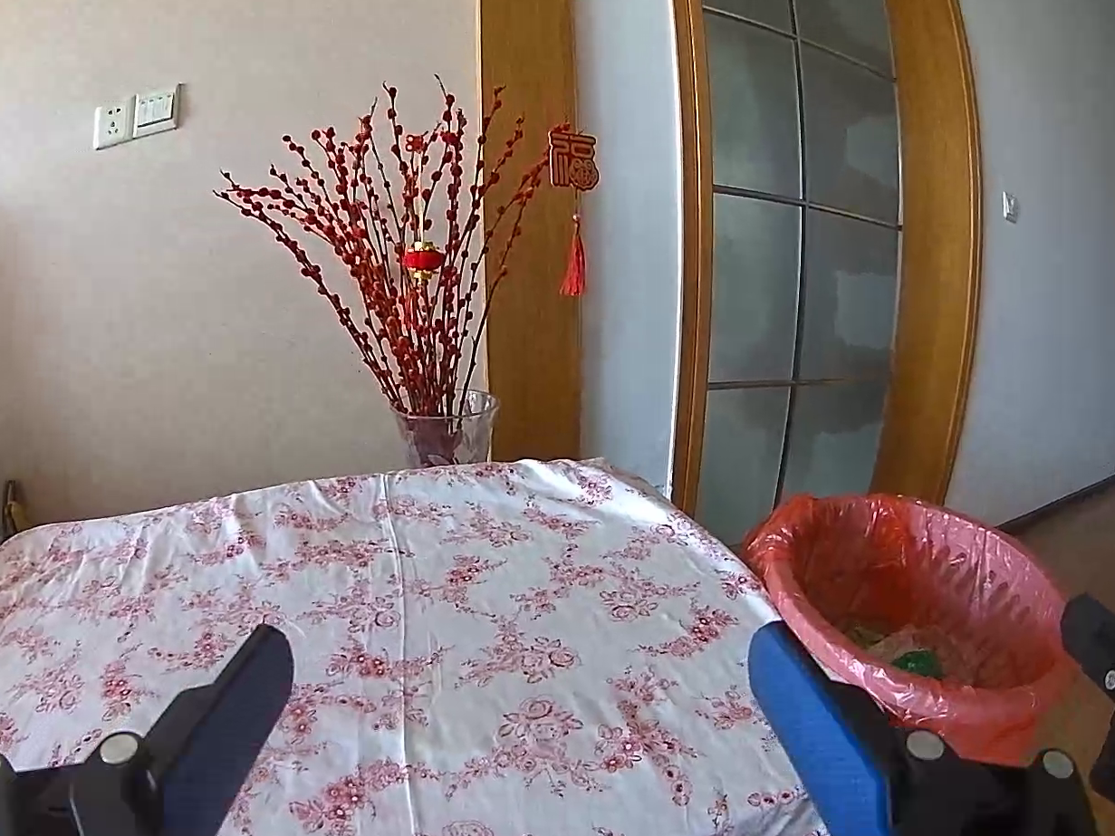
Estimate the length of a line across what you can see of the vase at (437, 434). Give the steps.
Physical size: about 10.9 cm
Opposite edges: (406, 443), (493, 421)
Size in the image = sqrt((493 - 406)^2 + (443 - 421)^2) = 90 px
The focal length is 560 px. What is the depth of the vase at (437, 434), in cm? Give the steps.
Distance = focal length * physical size / size in the image = 560 * 10.9 / 90 = 67.8 cm
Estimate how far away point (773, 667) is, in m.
0.100
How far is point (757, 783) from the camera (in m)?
0.218
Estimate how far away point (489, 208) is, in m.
0.822
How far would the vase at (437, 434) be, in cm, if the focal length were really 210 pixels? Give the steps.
Distance = focal length * physical size / size in the image = 210 * 10.9 / 90 = 25.4 cm
